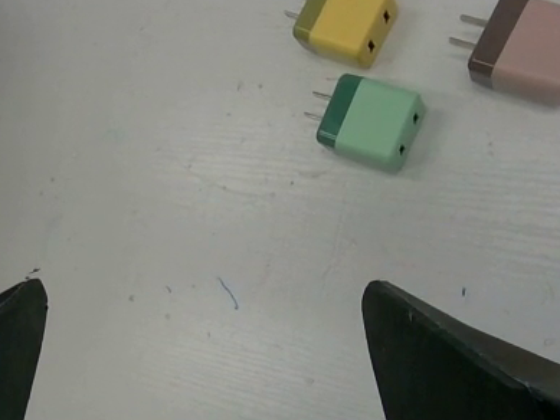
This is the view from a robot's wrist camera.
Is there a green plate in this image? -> No.
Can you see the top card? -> No.
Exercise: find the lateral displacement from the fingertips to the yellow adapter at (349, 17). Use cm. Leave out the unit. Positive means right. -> 7.8
